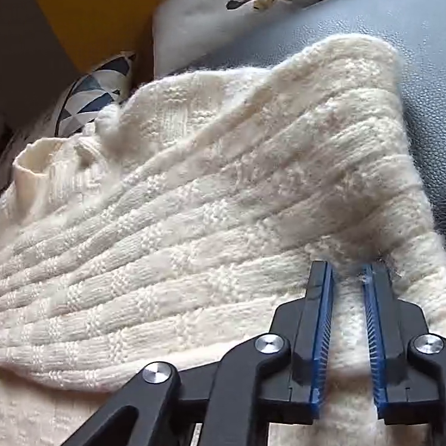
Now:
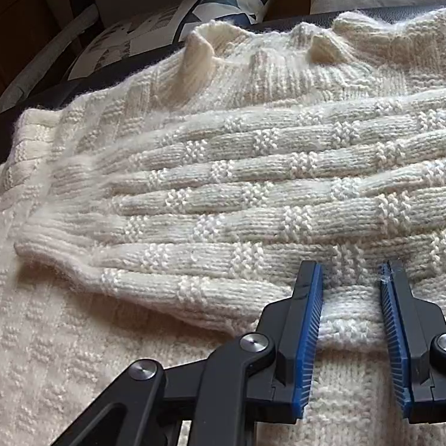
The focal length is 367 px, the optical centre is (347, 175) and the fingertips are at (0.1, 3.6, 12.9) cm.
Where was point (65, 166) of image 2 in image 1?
out of view
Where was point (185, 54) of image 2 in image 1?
[15, 181]
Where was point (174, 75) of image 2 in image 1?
[15, 198]
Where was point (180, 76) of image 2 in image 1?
[18, 198]
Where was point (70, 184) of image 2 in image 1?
out of view
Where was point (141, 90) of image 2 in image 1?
[3, 211]
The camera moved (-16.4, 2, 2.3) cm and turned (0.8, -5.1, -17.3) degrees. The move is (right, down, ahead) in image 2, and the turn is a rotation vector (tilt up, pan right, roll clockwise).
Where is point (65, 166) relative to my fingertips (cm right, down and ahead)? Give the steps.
In image 1: out of view, so can't triangulate
Depth ≈ 19.2 cm
Right of the camera ≈ -18.9 cm
Down from the camera ≈ -0.6 cm
Offset = (right, down, depth) - fingertips = (-18.9, -0.6, 19.2) - (0.1, 3.6, 12.9) = (-19.0, -4.2, 6.3) cm
Would closing now pinch that exact spot? no
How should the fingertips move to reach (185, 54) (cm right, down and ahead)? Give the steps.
In image 1: (15, 181)
Lens distortion: too large to triangulate
Depth ≈ 22.0 cm
Right of the camera ≈ -10.9 cm
Down from the camera ≈ -8.1 cm
Offset = (right, down, depth) - fingertips = (-10.9, -8.1, 22.0) - (0.1, 3.6, 12.9) = (-11.0, -11.7, 9.1) cm
Would closing now pinch that exact spot? no
